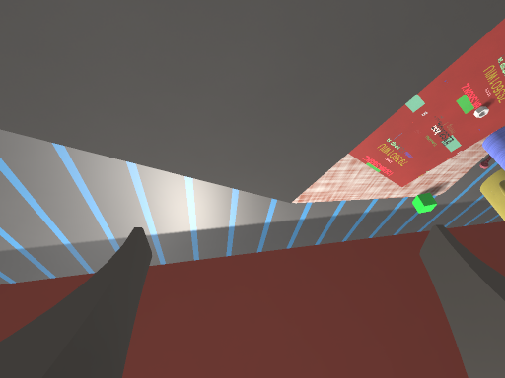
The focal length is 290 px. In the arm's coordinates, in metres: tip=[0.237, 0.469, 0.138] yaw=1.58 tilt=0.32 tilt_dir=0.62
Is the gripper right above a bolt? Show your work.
Bolt: at (485, 162)
Spot straight below the gripper: (246, 101)
Offset right in the image ~ 0.337 m
Offset up in the image ~ -0.208 m
Image right, in the arm's axes = (cos(yaw), sin(yaw)) = (cos(1.58), sin(1.58)) = (-0.009, 1.000)
Image up, in the arm's axes = (-sin(yaw), cos(yaw)) = (-1.000, -0.009)
Move = offset right * image right + offset up * image up = 0.337 * (-0.009, 1.000) + (-0.208) * (-1.000, -0.009) = (0.205, 0.339) m
New position = tip + move = (0.237, 0.469) + (0.205, 0.339) = (0.442, 0.808) m
Length of the move = sqrt(0.205**2 + 0.339**2) = 0.396 m
Lined up (within 0.02 m)? 0.396 >= 0.02, so no
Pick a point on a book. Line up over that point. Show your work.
Book: at (442, 115)
Spot straight below the gripper: (246, 101)
Offset right in the image ~ 0.197 m
Offset up in the image ~ -0.086 m
Image right, in the arm's axes = (cos(yaw), sin(yaw)) = (cos(1.58), sin(1.58)) = (-0.009, 1.000)
Image up, in the arm's axes = (-sin(yaw), cos(yaw)) = (-1.000, -0.009)
Move = offset right * image right + offset up * image up = 0.197 * (-0.009, 1.000) + (-0.086) * (-1.000, -0.009) = (0.084, 0.198) m
New position = tip + move = (0.237, 0.469) + (0.084, 0.198) = (0.321, 0.667) m
Length of the move = sqrt(0.084**2 + 0.198**2) = 0.215 m
Lined up to begin with (within 0.02 m)? 0.215 >= 0.02, so no
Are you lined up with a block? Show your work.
Block: at (424, 203)
Spot straight below the gripper: (246, 101)
Offset right in the image ~ 0.268 m
Offset up in the image ~ -0.267 m
Image right, in the arm's axes = (cos(yaw), sin(yaw)) = (cos(1.58), sin(1.58)) = (-0.009, 1.000)
Image up, in the arm's axes = (-sin(yaw), cos(yaw)) = (-1.000, -0.009)
Move = offset right * image right + offset up * image up = 0.268 * (-0.009, 1.000) + (-0.267) * (-1.000, -0.009) = (0.265, 0.270) m
New position = tip + move = (0.237, 0.469) + (0.265, 0.270) = (0.502, 0.739) m
Length of the move = sqrt(0.265**2 + 0.270**2) = 0.378 m
Lined up (within 0.02 m)? 0.378 >= 0.02, so no
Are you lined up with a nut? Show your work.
Nut: at (481, 112)
Spot straight below the gripper: (246, 101)
Offset right in the image ~ 0.239 m
Offset up in the image ~ -0.089 m
Image right, in the arm's axes = (cos(yaw), sin(yaw)) = (cos(1.58), sin(1.58)) = (-0.009, 1.000)
Image up, in the arm's axes = (-sin(yaw), cos(yaw)) = (-1.000, -0.009)
Move = offset right * image right + offset up * image up = 0.239 * (-0.009, 1.000) + (-0.089) * (-1.000, -0.009) = (0.087, 0.240) m
New position = tip + move = (0.237, 0.469) + (0.087, 0.240) = (0.324, 0.709) m
Length of the move = sqrt(0.087**2 + 0.240**2) = 0.255 m
Lined up (within 0.02 m)? 0.255 >= 0.02, so no
